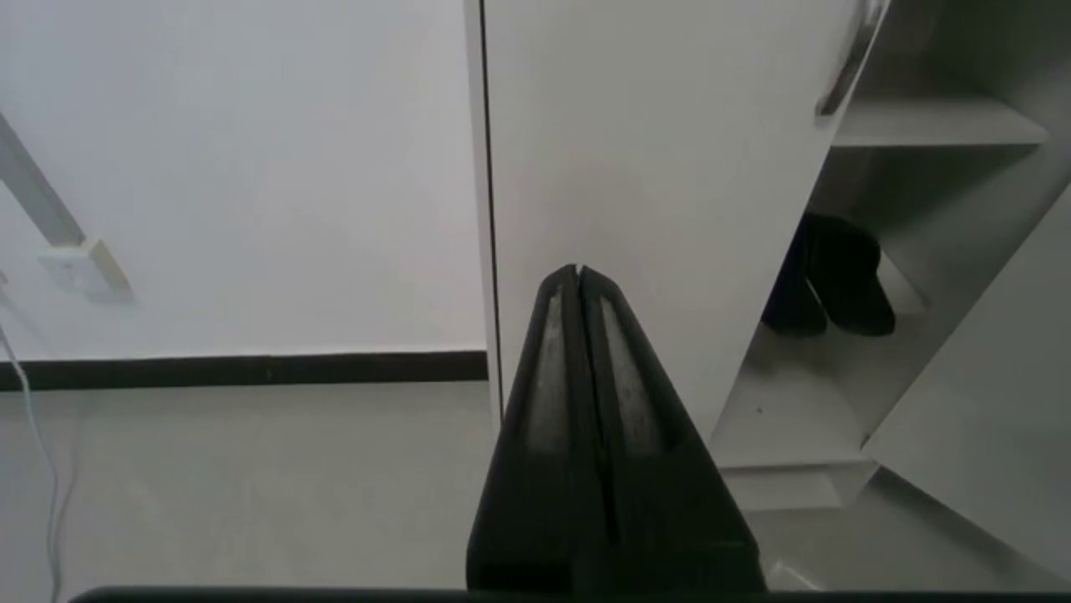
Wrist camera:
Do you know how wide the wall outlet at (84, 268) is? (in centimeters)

8.2 centimeters

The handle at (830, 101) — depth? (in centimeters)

33.3 centimeters

